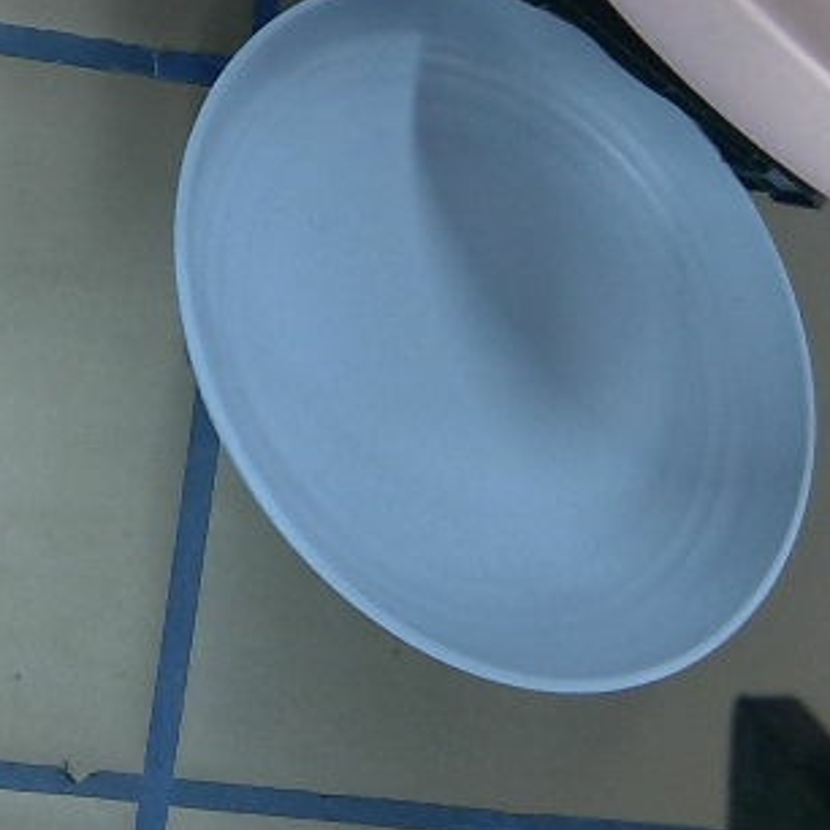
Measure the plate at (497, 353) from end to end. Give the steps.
Real size ≈ 19.7 cm
Endpoints: (266, 27), (719, 643)
Size in pixels = sqrt((719 - 266)^2 + (643 - 27)^2) = 765 px
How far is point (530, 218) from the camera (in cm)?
38.1
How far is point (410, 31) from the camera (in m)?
0.367
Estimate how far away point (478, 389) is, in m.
0.366
